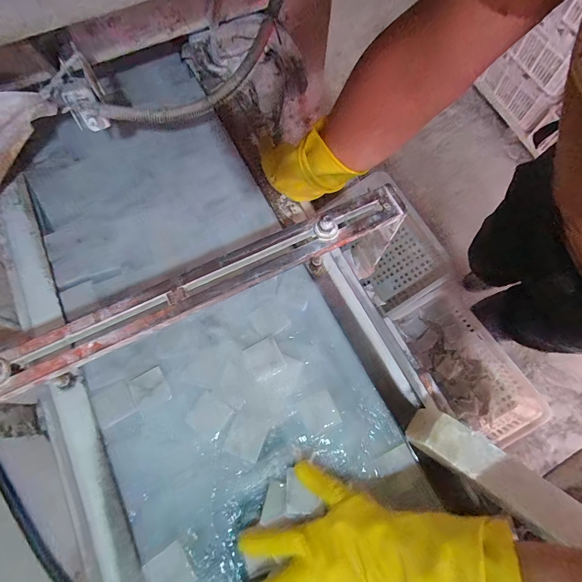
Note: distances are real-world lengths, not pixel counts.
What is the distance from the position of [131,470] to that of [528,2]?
0.612 meters

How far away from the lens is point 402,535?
0.332 meters

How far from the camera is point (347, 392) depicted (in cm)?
45.6

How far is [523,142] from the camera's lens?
4.361 ft

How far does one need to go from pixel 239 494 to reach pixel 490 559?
11.02 inches

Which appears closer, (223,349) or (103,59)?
(223,349)

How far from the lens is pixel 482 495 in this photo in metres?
0.411

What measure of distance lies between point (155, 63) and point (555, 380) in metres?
1.533

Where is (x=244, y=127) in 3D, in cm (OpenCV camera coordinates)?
(-9.1, -31.6, 60.7)

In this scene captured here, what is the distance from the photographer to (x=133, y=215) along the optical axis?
21.18 inches

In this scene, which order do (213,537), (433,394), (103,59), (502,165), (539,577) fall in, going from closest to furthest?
(539,577) → (213,537) → (433,394) → (103,59) → (502,165)

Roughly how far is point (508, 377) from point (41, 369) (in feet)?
3.507

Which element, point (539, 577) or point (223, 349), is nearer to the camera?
point (539, 577)

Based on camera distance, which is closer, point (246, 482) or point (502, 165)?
point (246, 482)

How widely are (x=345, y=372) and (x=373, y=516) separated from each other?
0.173m

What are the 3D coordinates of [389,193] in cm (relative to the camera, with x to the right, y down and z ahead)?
(12.7, -12.6, 40.4)

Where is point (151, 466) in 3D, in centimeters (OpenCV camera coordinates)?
(-18.5, 23.4, 41.6)

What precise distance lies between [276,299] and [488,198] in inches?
50.99

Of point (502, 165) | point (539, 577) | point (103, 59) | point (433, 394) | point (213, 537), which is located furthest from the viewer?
point (502, 165)

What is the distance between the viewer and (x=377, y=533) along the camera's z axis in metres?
0.344

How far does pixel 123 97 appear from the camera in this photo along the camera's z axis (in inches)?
24.89

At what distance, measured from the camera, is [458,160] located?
135.1cm

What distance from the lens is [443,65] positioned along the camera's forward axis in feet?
0.899
